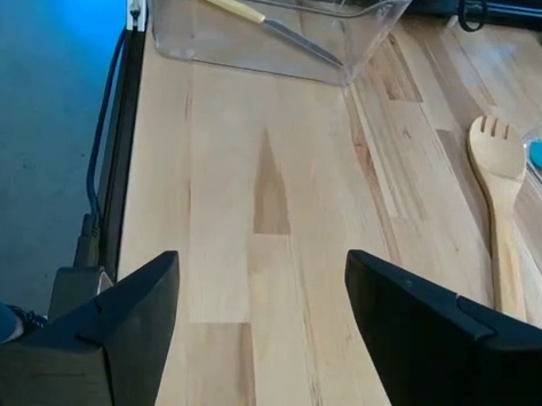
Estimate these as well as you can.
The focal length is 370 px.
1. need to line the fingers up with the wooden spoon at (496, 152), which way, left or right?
right
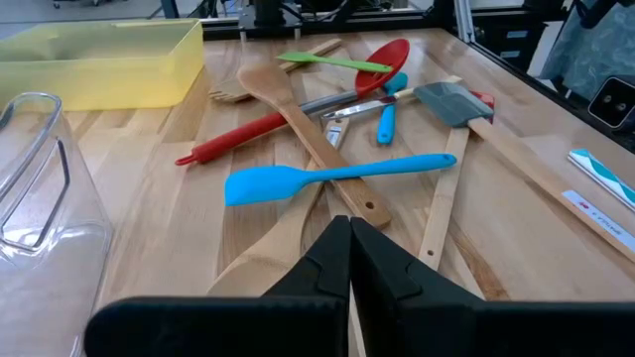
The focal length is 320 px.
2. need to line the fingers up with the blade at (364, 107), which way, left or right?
right
